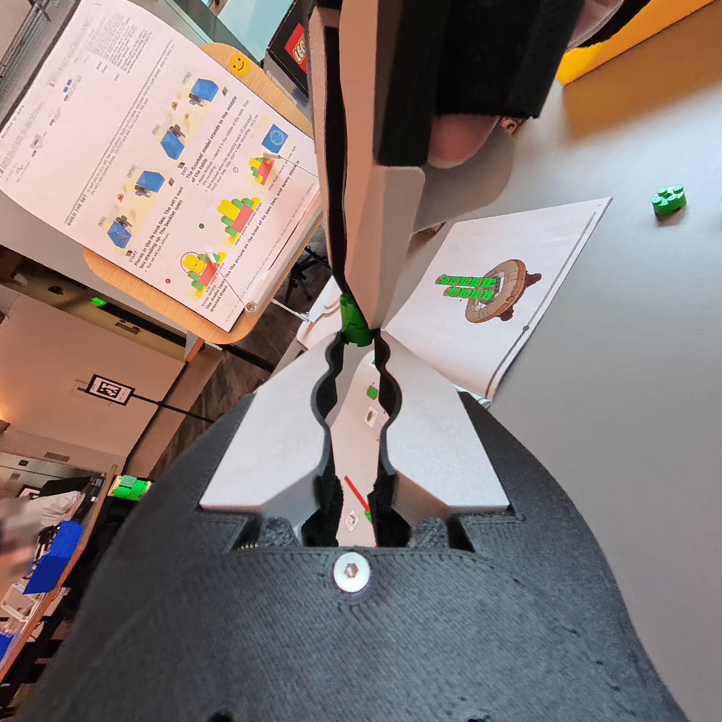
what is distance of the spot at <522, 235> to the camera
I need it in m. 0.301 metres, roughly.
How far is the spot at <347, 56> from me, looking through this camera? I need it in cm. The depth is 7.9 centimetres.
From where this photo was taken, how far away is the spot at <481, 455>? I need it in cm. It's about 7.4 centimetres away.
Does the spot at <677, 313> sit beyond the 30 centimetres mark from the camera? nope
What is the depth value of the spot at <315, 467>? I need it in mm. It's 72 millimetres away.
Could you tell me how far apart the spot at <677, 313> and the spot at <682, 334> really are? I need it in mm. 15 millimetres or so.
